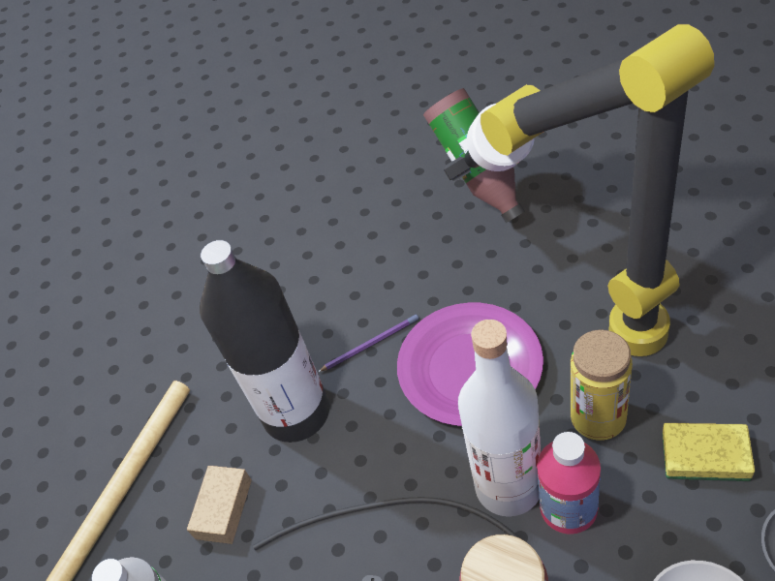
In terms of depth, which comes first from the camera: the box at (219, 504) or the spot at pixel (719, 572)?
spot at pixel (719, 572)
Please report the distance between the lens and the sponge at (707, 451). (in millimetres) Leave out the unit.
924
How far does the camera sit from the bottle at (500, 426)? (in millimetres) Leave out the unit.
792
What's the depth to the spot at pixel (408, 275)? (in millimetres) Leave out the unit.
1177
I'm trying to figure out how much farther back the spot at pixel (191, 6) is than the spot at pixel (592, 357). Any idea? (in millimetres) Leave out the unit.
806
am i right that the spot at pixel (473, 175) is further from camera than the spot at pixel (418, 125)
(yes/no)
No.
